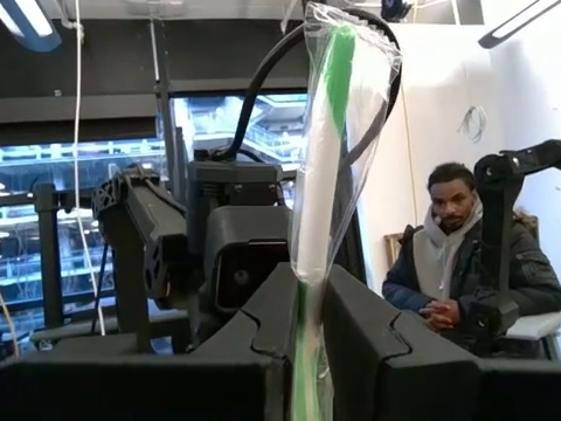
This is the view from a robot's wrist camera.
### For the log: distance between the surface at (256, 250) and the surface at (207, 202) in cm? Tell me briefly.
About 6 cm, straight-line.

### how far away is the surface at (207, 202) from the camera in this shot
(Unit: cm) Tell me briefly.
I'd estimate 25 cm.

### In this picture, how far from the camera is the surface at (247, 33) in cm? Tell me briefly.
Looks like 330 cm.

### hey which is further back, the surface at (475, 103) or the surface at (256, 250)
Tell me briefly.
The surface at (475, 103) is further.

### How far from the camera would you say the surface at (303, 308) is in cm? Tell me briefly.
The camera is 9 cm from the surface at (303, 308).

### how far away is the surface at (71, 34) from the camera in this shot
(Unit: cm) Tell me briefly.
About 294 cm from the camera.

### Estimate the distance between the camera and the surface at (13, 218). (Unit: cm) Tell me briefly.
Roughly 291 cm from the viewpoint.

